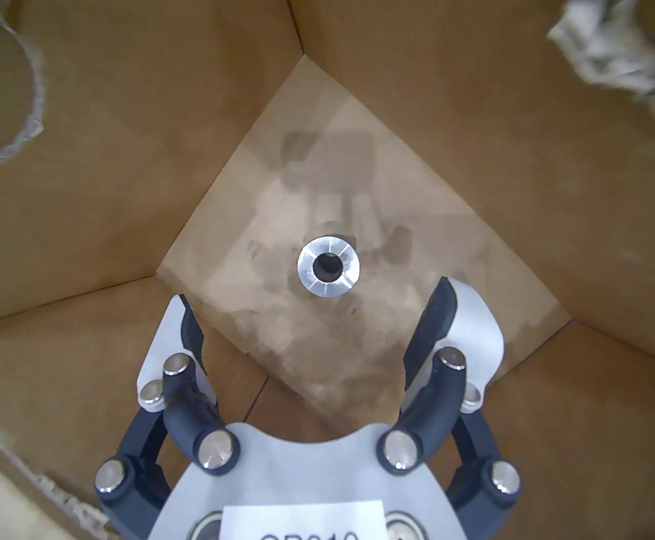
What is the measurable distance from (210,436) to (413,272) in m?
0.18

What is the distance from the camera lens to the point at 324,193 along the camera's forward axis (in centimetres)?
20.1

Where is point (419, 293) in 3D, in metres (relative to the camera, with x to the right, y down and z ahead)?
(0.082, 0.023, 0.207)

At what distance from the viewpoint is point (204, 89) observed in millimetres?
140

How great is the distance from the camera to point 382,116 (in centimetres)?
17.4

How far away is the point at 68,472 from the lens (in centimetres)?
10.3

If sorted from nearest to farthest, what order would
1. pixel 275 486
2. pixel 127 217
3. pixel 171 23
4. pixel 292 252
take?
pixel 275 486 → pixel 171 23 → pixel 127 217 → pixel 292 252

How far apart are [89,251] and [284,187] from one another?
0.14m

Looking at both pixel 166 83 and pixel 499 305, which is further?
pixel 499 305

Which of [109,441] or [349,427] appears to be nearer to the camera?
[109,441]

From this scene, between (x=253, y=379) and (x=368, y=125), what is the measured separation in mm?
233

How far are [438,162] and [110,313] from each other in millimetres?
259

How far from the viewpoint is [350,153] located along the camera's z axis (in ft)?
0.63

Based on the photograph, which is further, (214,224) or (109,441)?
(214,224)

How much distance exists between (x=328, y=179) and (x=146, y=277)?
18.8 cm

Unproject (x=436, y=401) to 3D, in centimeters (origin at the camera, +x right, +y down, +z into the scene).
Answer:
(3.1, 3.6, 6.6)

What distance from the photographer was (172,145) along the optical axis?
0.15 m

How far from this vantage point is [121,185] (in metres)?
0.14

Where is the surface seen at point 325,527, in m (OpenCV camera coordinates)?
(0.001, 0.057, 0.052)

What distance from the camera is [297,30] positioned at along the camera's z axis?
6.17 inches

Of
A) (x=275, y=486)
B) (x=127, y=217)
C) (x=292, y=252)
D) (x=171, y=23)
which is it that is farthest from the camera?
(x=292, y=252)

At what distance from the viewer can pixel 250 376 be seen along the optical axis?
0.22 m

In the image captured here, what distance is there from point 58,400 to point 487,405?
285 millimetres
